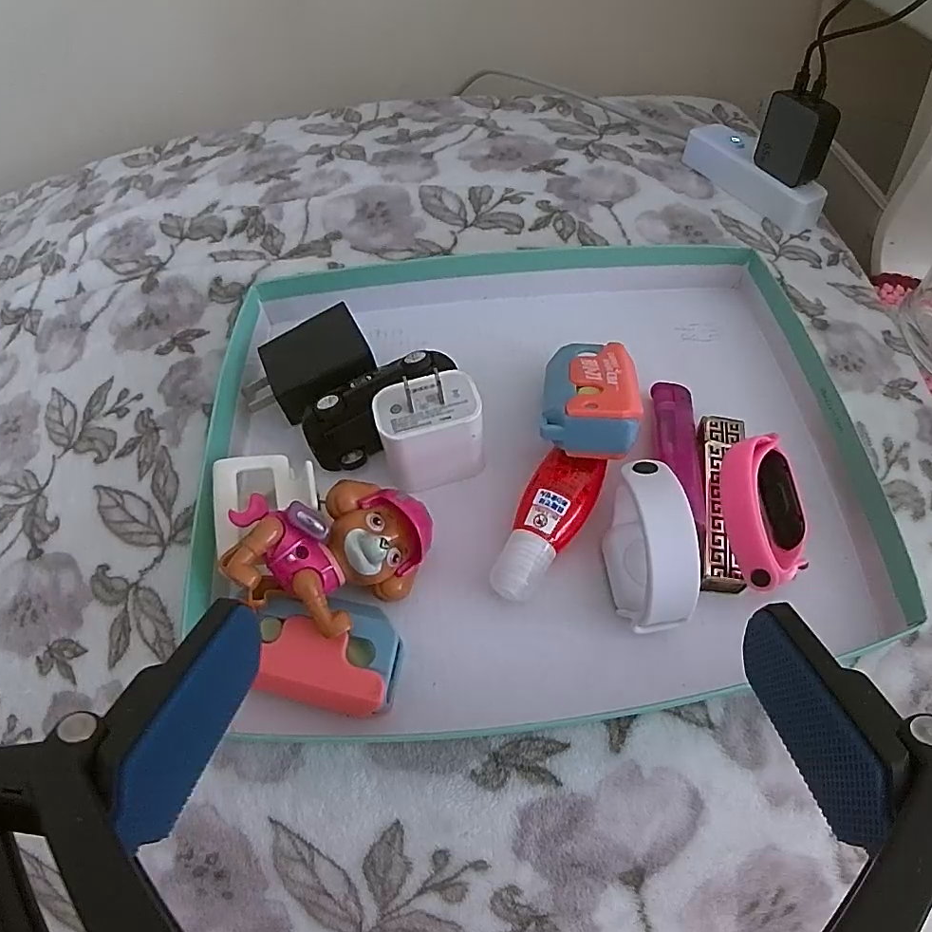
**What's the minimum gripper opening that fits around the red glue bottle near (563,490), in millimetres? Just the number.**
24

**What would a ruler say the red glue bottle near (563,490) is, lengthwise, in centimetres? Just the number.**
6.6

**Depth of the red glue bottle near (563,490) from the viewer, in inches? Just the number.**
9.2

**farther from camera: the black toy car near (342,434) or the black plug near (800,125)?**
black plug

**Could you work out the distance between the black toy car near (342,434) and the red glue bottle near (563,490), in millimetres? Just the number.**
98

